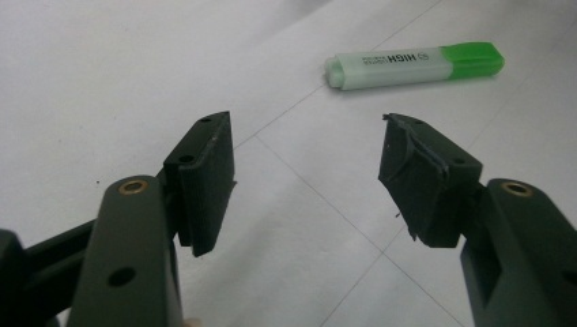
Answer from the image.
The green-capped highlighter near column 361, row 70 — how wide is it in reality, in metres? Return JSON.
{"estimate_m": 0.022}
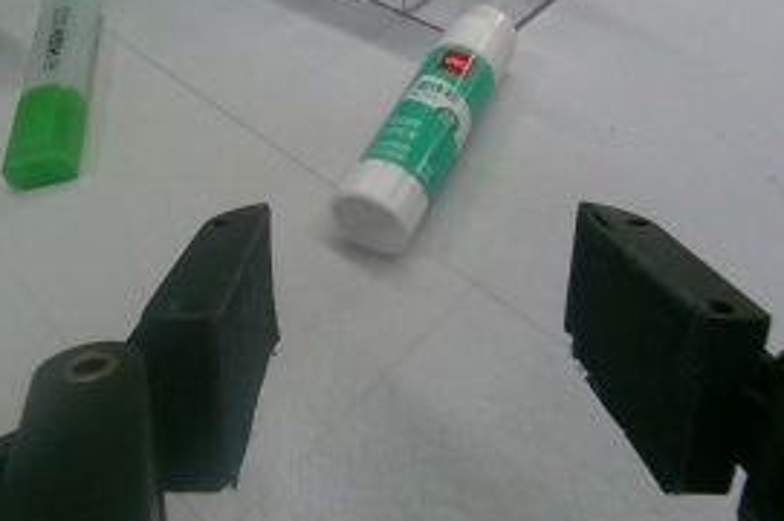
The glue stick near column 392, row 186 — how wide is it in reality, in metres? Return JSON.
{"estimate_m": 0.023}
